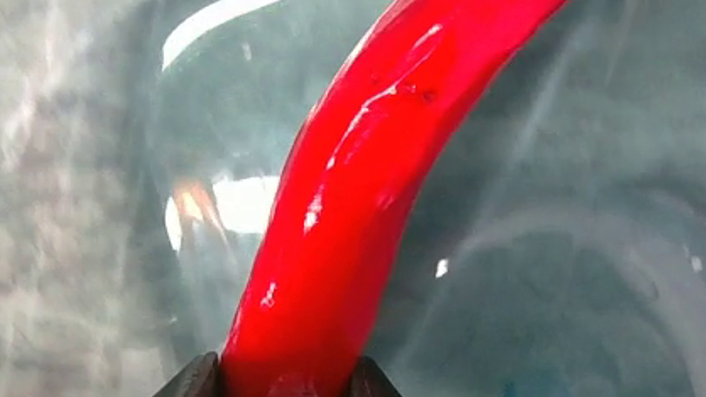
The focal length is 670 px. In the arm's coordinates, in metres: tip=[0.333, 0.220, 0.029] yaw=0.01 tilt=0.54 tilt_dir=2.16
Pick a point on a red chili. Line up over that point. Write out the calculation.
Red chili: pixel (370, 141)
Spot straight below the gripper: (283, 372)
Error right in the picture ~ 0.022 m
Error up in the picture ~ 0.057 m
Picture right, in the arm's axes = (cos(yaw), sin(yaw)) = (cos(0.01), sin(0.01)) = (1.000, 0.010)
Picture up, in the arm's axes = (-sin(yaw), cos(yaw)) = (-0.010, 1.000)
Move = error right * picture right + error up * picture up = 0.022 * (1.000, 0.010) + 0.057 * (-0.010, 1.000) = (0.021, 0.057) m
Goal = tip + move = (0.333, 0.220) + (0.021, 0.057) = (0.354, 0.277) m
Length of the move = sqrt(0.021**2 + 0.057**2) = 0.061 m
Lined up before the move (within 0.02 m)? 0.061 >= 0.02, so no
